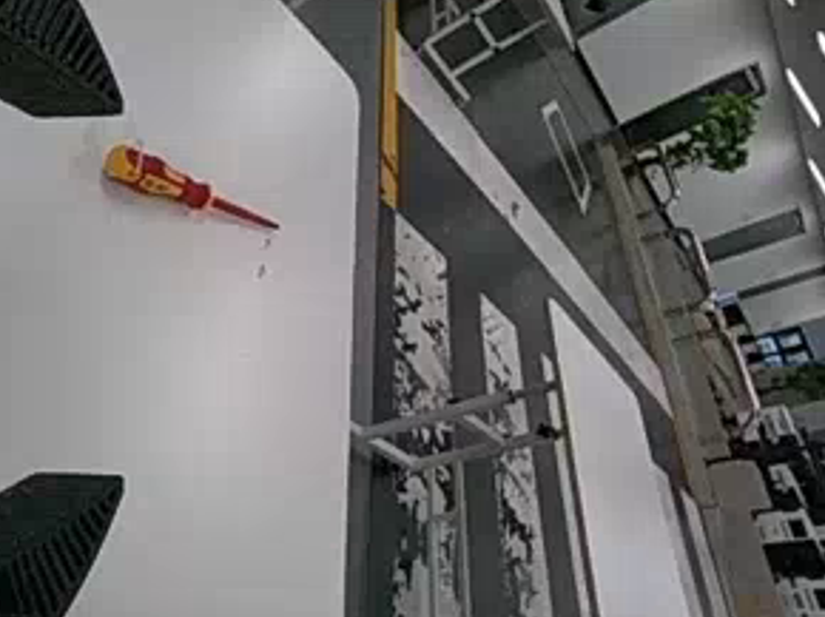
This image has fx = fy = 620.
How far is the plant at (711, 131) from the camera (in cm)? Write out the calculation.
Physical size ~ 87.9 cm
Edge pixels: (710, 165), (714, 94)
Apparent size = sqrt((714 - 710)**2 + (165 - 94)**2) = 71 px
Distance = focal length * physical size / apparent size = 620 * 87.9 / 71 = 767.6 cm
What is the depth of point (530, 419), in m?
3.032
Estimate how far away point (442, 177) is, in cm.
321.4
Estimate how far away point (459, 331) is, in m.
2.726
